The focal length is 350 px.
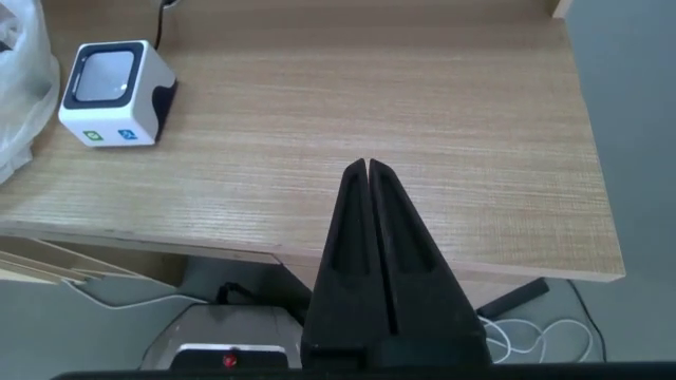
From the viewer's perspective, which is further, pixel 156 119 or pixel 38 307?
pixel 38 307

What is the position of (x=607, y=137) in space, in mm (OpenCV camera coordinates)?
(967, -181, 1206)

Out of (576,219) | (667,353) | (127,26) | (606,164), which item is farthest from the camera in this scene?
(606,164)

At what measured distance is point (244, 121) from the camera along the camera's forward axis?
16.84 inches

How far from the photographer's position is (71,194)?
39.8 cm

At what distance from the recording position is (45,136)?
1.457 ft

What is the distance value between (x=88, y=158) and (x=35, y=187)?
65mm

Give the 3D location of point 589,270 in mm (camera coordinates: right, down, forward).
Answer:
(238, 77, 317)

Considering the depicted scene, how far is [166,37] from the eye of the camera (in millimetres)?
517

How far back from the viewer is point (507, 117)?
1.318ft

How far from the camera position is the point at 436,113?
1.358ft

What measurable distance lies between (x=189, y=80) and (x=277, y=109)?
0.458ft

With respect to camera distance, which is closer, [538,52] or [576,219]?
[576,219]

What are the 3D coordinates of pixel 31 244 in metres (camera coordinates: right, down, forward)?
(-0.815, 0.150, 0.919)

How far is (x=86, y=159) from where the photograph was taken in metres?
0.42

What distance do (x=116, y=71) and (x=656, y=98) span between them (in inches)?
67.20

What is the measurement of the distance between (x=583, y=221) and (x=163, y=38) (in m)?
0.59

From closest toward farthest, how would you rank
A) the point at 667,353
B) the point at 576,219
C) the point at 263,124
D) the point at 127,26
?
1. the point at 576,219
2. the point at 263,124
3. the point at 127,26
4. the point at 667,353

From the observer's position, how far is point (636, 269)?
0.98 m

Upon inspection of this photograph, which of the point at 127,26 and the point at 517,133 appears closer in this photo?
the point at 517,133

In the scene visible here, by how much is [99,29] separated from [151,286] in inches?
31.87

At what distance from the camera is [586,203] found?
342 millimetres

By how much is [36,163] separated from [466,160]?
0.52 meters
